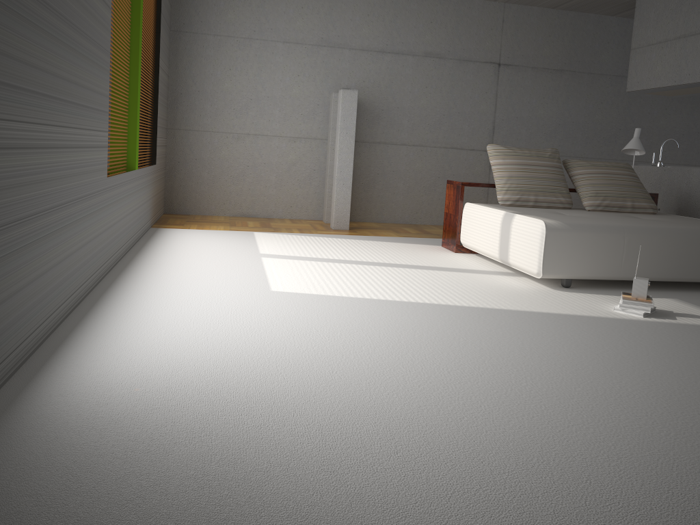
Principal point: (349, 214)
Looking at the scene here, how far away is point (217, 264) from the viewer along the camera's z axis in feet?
15.4

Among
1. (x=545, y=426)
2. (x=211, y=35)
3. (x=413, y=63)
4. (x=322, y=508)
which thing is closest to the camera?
(x=322, y=508)

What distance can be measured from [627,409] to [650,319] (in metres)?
1.70

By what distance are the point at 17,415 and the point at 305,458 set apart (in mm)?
971

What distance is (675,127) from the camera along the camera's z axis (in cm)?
914

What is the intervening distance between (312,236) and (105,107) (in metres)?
3.12

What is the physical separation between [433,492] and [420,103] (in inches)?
277

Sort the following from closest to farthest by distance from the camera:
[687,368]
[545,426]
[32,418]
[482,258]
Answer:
[32,418]
[545,426]
[687,368]
[482,258]

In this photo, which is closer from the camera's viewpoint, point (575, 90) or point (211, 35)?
point (211, 35)

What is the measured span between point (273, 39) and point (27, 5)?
5.75m

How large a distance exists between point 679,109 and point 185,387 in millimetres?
9095

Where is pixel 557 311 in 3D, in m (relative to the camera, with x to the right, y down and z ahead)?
(1.34, 0.63, 3.90)

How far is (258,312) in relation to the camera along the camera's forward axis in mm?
3407

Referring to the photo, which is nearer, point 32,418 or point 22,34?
point 32,418

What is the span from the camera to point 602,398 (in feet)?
8.07

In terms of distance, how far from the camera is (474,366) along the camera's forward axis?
2.75 metres

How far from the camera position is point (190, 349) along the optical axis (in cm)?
272

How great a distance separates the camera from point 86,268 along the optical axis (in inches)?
137

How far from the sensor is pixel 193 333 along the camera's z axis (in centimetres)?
296

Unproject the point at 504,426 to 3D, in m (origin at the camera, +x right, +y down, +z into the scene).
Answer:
(0.55, 0.75, 2.14)

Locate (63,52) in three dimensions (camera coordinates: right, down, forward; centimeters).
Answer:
(-133, -75, 280)

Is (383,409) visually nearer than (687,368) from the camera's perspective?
Yes

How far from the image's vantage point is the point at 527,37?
8.51 meters
